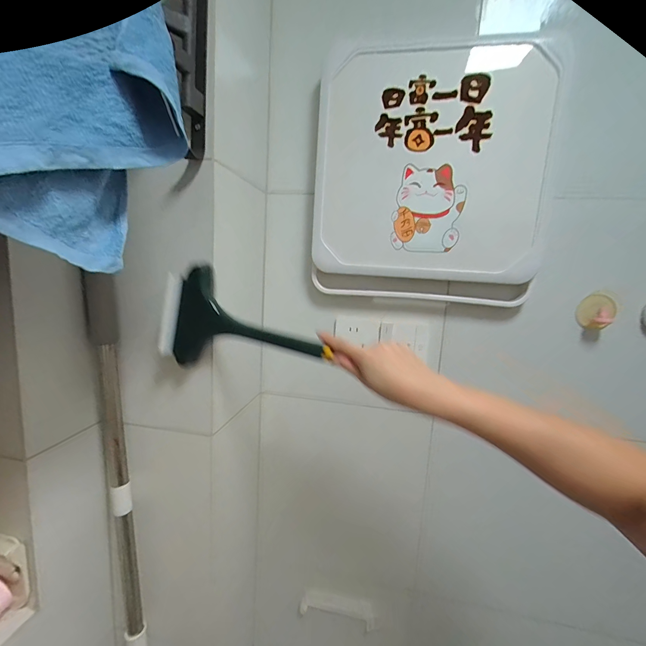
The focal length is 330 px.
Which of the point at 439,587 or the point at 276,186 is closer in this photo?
the point at 276,186

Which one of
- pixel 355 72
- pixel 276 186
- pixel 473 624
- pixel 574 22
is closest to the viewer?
pixel 574 22

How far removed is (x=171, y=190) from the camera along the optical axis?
0.47m

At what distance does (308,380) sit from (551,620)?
0.69 metres

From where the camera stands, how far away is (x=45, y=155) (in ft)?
0.71

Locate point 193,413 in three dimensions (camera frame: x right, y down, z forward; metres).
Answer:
(-0.200, 0.140, 0.513)

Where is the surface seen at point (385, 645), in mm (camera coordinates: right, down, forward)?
(137, 708, 732)

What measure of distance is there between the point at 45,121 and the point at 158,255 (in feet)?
0.86

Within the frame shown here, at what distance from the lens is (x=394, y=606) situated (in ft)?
2.38

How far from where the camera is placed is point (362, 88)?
54.6 centimetres

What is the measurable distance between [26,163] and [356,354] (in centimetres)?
32.4

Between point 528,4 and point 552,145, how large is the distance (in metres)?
0.24

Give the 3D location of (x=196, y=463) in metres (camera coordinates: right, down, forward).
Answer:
(-0.200, 0.223, 0.528)

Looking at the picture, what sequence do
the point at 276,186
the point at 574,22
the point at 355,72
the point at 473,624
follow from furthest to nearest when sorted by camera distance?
the point at 473,624 → the point at 276,186 → the point at 355,72 → the point at 574,22

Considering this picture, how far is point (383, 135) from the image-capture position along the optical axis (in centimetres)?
54.5

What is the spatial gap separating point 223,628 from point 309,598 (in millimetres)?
192

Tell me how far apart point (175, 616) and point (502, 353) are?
0.79m

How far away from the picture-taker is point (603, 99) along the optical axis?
364 mm

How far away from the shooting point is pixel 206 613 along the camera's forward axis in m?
0.69

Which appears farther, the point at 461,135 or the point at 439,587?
the point at 439,587

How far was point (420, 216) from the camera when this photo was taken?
55.1 centimetres

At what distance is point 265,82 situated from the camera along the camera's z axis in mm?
596

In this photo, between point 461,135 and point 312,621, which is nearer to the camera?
point 461,135
